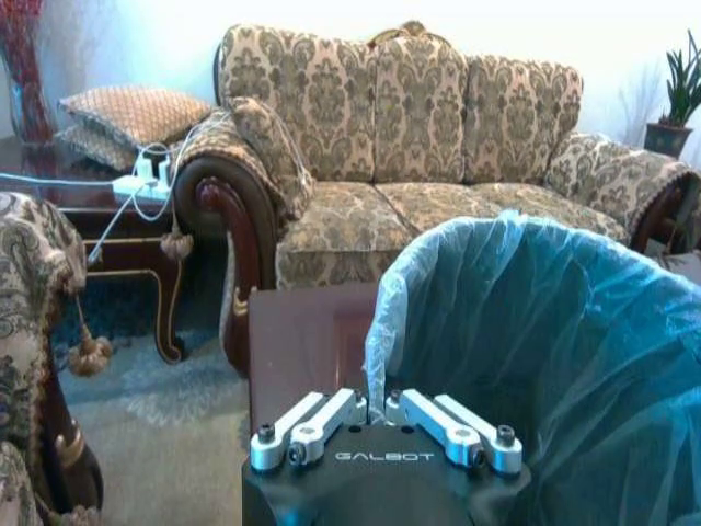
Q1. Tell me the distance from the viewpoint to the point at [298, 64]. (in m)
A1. Roughly 1.63 m from the viewpoint.

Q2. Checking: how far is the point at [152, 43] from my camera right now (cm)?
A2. Maybe 170 cm.

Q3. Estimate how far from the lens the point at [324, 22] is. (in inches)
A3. 73 in or so.

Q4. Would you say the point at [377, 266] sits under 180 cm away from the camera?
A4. yes

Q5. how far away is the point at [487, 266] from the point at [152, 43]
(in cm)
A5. ~195 cm

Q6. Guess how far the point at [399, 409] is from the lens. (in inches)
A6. It's roughly 7 in from the lens.

